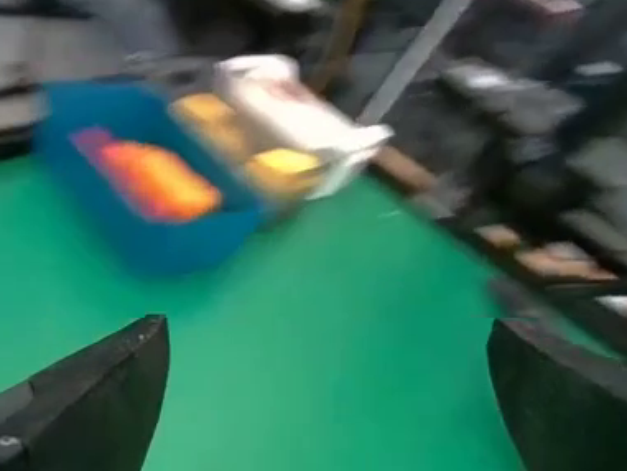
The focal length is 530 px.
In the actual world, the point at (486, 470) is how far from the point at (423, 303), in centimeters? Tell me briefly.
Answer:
The real-world distance between the point at (486, 470) and the point at (423, 303) is approximately 19.5 centimetres.
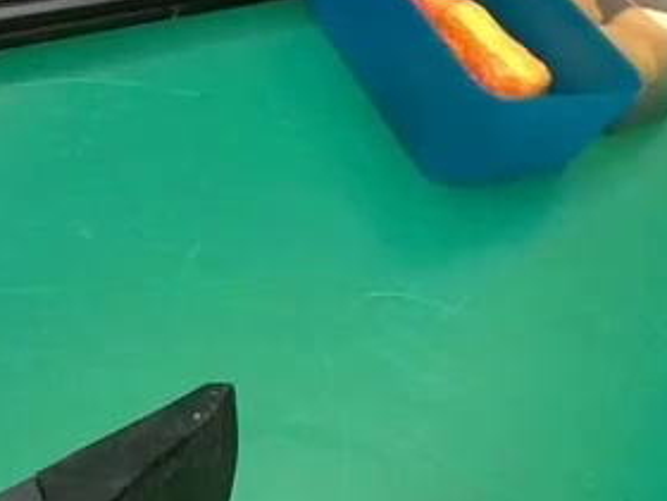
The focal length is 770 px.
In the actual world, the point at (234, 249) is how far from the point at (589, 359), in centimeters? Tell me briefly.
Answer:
The real-world distance between the point at (234, 249) and the point at (589, 359) is approximately 17.6 centimetres.
